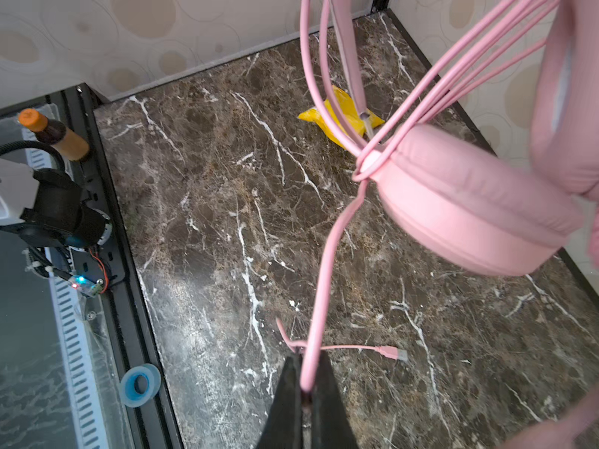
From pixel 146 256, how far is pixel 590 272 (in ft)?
2.664

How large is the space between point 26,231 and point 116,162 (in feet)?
0.663

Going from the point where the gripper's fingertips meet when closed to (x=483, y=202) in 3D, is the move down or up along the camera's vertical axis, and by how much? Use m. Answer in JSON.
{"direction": "up", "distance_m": 0.058}

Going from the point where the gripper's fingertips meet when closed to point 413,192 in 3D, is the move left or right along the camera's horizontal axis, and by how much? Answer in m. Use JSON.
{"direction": "right", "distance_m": 0.055}

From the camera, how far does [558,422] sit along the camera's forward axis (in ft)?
1.252

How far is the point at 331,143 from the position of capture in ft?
1.679

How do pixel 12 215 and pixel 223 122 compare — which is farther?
pixel 223 122

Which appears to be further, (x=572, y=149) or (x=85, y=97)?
(x=85, y=97)

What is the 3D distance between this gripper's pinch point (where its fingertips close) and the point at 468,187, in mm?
98

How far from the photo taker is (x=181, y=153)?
1.640ft

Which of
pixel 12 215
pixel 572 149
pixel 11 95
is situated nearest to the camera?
pixel 572 149

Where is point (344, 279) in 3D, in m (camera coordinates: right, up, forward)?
(0.080, -0.090, 0.437)

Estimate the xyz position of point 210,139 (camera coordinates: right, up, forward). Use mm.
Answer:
(-177, 159, 509)

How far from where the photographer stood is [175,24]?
1.699 ft

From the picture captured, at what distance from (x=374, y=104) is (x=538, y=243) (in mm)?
509

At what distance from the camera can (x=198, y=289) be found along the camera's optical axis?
0.429 metres

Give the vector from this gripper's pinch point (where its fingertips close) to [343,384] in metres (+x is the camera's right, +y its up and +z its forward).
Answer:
(0.067, -0.184, 0.297)

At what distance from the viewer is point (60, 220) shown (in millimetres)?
339

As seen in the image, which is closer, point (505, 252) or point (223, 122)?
point (505, 252)

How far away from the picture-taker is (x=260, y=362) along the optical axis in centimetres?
40.0

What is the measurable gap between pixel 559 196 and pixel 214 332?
0.431m

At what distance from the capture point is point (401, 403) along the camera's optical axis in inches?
15.20

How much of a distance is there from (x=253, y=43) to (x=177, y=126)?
0.946ft

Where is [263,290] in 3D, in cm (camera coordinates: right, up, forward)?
(-6.0, -10.5, 43.0)

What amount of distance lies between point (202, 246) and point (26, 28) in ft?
1.472

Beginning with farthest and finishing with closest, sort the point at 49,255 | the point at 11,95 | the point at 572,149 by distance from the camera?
the point at 11,95, the point at 49,255, the point at 572,149

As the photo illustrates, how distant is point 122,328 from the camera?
0.414m
